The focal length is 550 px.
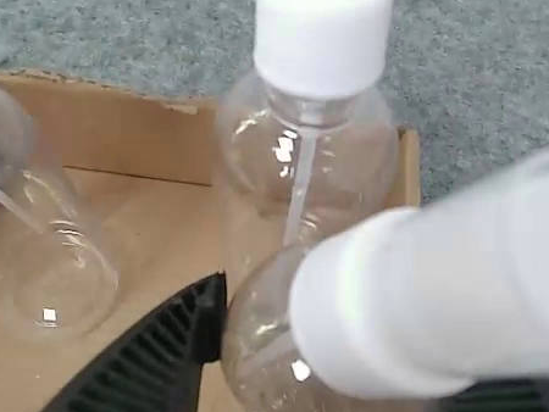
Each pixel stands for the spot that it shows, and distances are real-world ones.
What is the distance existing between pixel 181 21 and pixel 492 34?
0.533 ft

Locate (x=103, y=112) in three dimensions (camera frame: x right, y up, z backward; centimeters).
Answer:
(-6.5, 3.5, -21.0)

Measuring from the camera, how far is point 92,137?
8.73 inches

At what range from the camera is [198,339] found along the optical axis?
0.368 ft

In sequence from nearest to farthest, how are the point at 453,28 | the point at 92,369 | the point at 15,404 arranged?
the point at 92,369 → the point at 15,404 → the point at 453,28

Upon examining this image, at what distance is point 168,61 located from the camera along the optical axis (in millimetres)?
275

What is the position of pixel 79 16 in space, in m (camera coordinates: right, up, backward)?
(-0.101, 0.099, -0.289)

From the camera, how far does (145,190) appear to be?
236mm

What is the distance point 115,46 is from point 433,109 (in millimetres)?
162

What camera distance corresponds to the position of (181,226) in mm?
230

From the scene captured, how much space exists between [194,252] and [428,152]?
116 millimetres

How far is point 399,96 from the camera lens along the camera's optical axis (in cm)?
26.4

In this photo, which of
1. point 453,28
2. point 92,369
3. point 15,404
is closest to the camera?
point 92,369

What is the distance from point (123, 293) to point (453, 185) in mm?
150

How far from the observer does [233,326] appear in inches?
4.52

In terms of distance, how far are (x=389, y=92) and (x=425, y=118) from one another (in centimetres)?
2.2

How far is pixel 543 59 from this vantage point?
0.913 feet

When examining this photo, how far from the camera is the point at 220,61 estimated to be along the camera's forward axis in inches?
10.78

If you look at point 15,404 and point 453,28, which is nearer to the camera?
point 15,404

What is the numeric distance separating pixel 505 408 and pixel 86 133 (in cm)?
18.4

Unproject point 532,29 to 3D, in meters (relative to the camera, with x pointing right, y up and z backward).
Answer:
(0.136, 0.093, -0.285)

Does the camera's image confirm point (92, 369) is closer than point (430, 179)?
Yes
